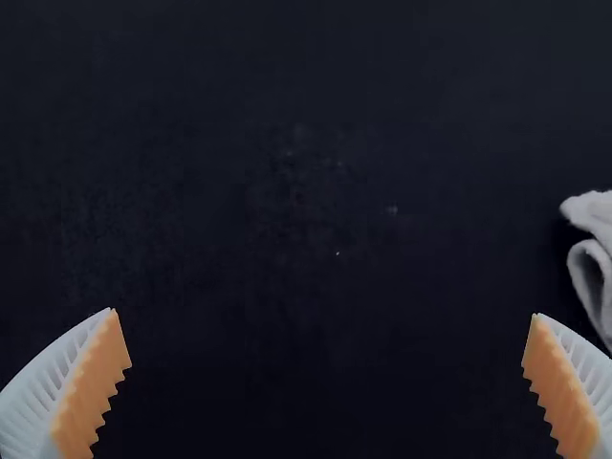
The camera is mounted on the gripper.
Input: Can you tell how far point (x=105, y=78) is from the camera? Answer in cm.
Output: About 24.7 centimeters.
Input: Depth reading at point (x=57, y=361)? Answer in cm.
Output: It's about 9.9 centimeters away.
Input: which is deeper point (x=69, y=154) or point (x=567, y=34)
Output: Point (x=567, y=34) is further away.
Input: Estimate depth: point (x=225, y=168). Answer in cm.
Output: 23.7 centimeters, roughly.
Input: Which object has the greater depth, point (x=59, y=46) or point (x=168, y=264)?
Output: The more distant is point (x=59, y=46).
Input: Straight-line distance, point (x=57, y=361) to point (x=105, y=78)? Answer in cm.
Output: Roughly 19.6 centimeters in a straight line.
